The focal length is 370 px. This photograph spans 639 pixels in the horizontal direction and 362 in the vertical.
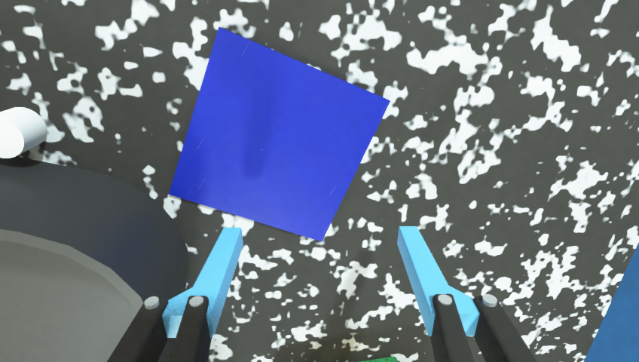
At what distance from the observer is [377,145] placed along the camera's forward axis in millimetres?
192

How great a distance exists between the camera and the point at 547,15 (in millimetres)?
174

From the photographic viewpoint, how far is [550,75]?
186mm

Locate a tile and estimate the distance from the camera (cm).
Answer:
[273, 138], 18.2 cm

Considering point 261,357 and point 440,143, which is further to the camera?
point 261,357

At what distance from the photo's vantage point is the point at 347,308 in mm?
234

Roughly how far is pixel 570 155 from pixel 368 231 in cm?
12.0

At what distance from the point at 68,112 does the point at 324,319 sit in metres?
0.181

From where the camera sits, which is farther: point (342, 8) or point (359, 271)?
point (359, 271)

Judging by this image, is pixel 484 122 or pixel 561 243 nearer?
pixel 484 122

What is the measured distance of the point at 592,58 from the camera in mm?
185

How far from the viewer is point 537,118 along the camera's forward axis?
7.66 inches

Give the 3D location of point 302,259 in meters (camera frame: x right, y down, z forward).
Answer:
(-0.010, 0.046, 0.215)

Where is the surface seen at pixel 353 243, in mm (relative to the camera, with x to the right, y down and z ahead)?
(20, 36, 214)

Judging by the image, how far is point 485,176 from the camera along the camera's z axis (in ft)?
0.674

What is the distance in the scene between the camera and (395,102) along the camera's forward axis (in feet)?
0.602

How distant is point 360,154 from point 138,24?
0.117m

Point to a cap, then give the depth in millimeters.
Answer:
(20, 131), 155 millimeters

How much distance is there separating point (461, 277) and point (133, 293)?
0.186 m
